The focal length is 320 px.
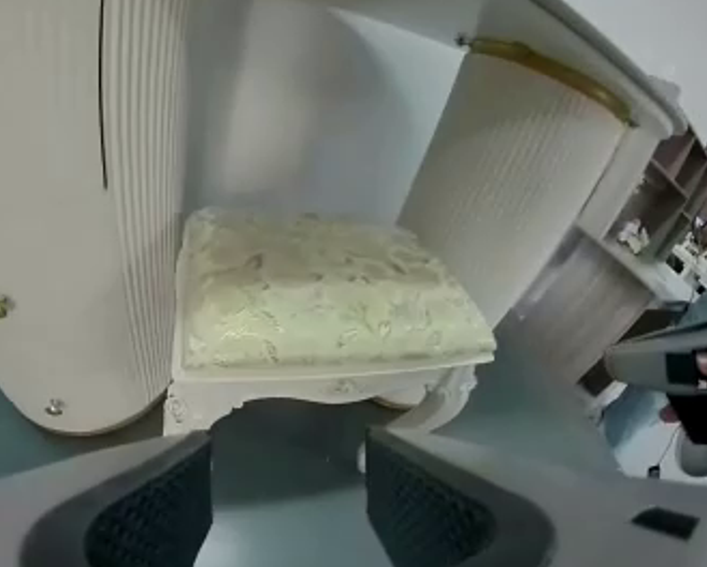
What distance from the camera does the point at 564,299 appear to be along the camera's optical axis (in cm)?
106.9

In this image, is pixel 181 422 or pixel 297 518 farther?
pixel 297 518

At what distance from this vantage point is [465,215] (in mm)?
471

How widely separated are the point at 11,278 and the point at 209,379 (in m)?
0.225

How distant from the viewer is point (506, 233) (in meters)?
0.460

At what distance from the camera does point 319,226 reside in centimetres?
40.4

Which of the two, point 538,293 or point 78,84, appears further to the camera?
point 538,293

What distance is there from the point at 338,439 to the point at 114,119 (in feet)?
1.938

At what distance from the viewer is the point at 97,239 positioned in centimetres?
25.2

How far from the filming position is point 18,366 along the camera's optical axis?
0.259 m

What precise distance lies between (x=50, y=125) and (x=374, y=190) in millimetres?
674

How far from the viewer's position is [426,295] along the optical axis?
1.209 feet

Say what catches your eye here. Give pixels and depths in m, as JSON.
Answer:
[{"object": "stool", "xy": [323, 308], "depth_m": 0.296}]

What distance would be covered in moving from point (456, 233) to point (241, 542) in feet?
1.842

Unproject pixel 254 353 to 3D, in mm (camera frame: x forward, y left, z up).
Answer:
(243, 77, -56)

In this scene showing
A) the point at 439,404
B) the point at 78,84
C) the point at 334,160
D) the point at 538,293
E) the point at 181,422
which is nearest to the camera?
the point at 78,84

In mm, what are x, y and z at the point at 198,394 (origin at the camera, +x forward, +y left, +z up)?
(242, 126, -95)

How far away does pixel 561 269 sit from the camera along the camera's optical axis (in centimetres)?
108.1
